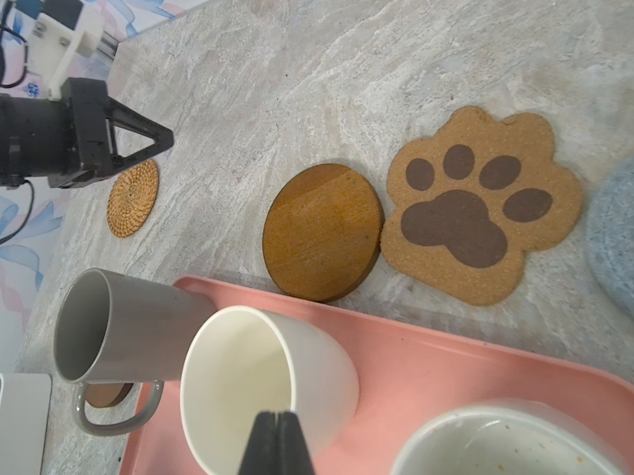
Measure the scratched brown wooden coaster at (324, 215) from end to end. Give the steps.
True size ≈ 10.7 cm
Edge pixels: (312, 300), (332, 163)
Size in the image = √((332 - 312)² + (300 - 163)²) = 138 px
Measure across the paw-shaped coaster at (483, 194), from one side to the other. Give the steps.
True size ≈ 10.3 cm
Edge pixels: (415, 140), (528, 251)
Size in the image = √((528 - 415)² + (251 - 140)²) = 158 px
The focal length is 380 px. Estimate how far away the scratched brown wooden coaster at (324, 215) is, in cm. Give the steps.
Distance = focal length × true size / size in the image = 380 × 10.7 / 138 = 29.5 cm
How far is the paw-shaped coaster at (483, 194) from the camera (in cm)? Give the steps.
Distance = focal length × true size / size in the image = 380 × 10.3 / 158 = 24.8 cm
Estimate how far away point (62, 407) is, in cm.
48.5
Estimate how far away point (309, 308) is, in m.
0.299
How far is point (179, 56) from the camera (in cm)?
55.4
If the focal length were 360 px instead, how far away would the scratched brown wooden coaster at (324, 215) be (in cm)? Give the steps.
Distance = focal length × true size / size in the image = 360 × 10.7 / 138 = 27.9 cm
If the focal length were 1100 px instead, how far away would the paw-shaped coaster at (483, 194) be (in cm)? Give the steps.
Distance = focal length × true size / size in the image = 1100 × 10.3 / 158 = 71.7 cm
